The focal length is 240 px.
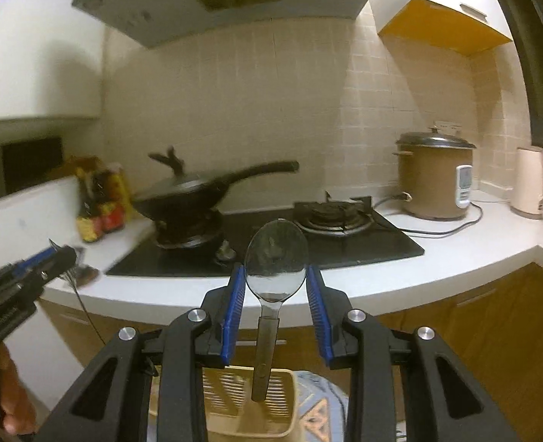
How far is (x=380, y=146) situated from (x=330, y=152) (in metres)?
0.207

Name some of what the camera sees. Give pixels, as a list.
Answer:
- basket (240, 406)

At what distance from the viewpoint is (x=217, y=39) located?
2.320 feet

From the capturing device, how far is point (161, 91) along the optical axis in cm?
77.7

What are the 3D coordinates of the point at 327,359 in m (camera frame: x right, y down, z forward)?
(0.018, 0.046, 0.066)

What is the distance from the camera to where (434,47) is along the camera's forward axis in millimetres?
642

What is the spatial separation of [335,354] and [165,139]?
3.182 feet

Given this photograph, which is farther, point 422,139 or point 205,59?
point 205,59

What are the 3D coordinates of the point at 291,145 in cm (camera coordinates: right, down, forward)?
(7.4, -27.8, 83.7)

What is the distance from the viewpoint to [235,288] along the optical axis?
0.329 feet

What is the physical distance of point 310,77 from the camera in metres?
0.751

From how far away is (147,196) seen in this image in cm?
49.7

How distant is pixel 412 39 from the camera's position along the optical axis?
0.643 metres

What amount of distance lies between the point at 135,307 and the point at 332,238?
17.60 inches

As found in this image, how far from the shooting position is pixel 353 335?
0.072 metres

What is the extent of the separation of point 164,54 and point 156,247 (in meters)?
0.785

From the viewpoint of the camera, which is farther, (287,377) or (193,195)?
(193,195)

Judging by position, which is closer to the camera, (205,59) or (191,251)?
(191,251)
